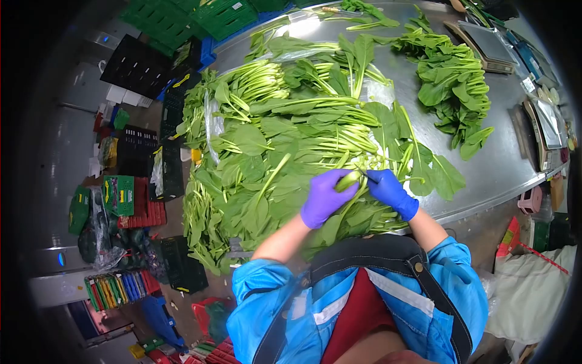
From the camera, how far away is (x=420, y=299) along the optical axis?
0.504 ft

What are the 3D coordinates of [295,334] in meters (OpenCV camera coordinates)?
(-0.005, 0.166, 0.177)

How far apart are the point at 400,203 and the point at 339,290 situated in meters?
0.24

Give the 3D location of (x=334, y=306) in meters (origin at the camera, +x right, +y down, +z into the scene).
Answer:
(0.043, 0.135, 0.194)

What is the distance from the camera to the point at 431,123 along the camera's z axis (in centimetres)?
46.6

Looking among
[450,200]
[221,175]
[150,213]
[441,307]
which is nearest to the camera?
[441,307]

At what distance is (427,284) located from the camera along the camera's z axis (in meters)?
0.19

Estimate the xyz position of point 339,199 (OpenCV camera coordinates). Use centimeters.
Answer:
(7.6, 1.1, 34.5)

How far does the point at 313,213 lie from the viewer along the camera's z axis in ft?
1.15

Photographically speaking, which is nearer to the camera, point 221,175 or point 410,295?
point 410,295

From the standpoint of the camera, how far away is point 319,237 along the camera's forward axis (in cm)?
42.8

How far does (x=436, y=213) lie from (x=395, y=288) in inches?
16.65

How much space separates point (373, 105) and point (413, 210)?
35.7cm

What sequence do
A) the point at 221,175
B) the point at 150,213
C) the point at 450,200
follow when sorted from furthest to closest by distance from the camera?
the point at 150,213
the point at 221,175
the point at 450,200

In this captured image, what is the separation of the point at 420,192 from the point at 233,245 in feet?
2.25

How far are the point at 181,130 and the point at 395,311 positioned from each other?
52.21 inches

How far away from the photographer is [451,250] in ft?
0.89

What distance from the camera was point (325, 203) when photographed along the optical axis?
34.5 cm

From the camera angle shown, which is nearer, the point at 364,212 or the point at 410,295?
the point at 410,295

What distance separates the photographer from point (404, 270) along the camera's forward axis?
0.23 m

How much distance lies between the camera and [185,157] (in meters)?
1.48

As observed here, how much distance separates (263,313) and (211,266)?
2.939 feet

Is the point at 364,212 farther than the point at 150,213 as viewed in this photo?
No
